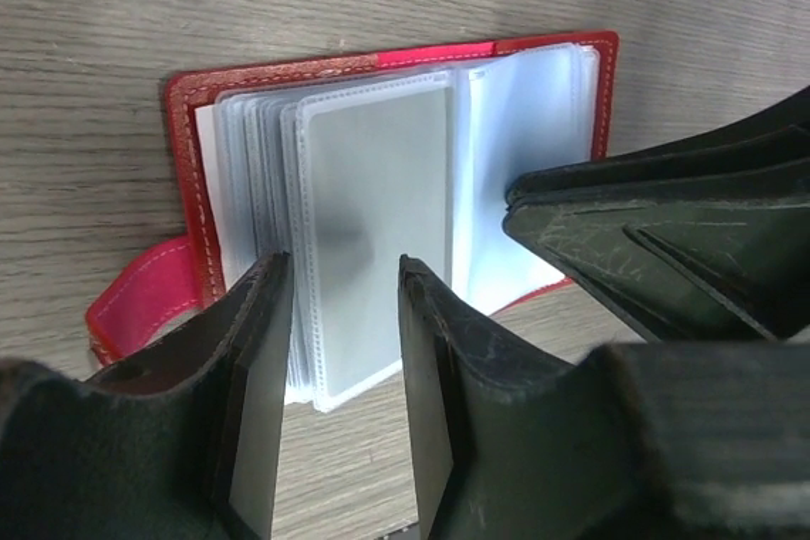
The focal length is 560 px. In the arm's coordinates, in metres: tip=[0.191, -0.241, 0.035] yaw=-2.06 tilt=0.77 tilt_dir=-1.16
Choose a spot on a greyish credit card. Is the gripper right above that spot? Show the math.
Greyish credit card: pixel (377, 213)
Going straight down, the gripper lands at: (334, 263)
Error right in the image ≈ 0.014 m
Error up in the image ≈ 0.011 m
Image right, in the arm's axes = (cos(yaw), sin(yaw)) = (cos(-2.06), sin(-2.06)) = (-0.470, -0.883)
Image up, in the arm's axes = (-sin(yaw), cos(yaw)) = (0.883, -0.470)
Move = error right × image right + error up × image up = 0.014 × (-0.470, -0.883) + 0.011 × (0.883, -0.470) = (0.003, -0.018) m
Target = tip + move = (0.191, -0.241) + (0.003, -0.018) = (0.194, -0.259) m
Distance to move = √(0.003² + (-0.018)²) = 0.018 m
Lined up (within 0.02 m)? 0.018 < 0.02, so yes
